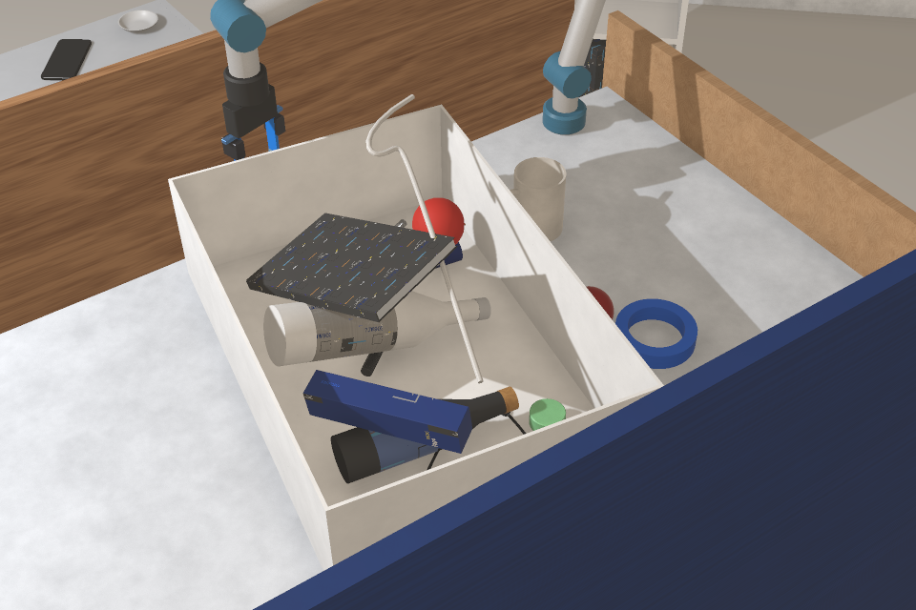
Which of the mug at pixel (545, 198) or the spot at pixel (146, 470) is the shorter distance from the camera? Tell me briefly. The spot at pixel (146, 470) sits closer.
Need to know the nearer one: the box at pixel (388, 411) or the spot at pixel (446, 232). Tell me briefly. The box at pixel (388, 411).
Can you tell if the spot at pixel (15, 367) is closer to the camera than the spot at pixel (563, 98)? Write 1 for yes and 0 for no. 1
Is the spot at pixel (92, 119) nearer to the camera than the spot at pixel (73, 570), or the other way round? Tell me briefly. The closer one is the spot at pixel (73, 570).
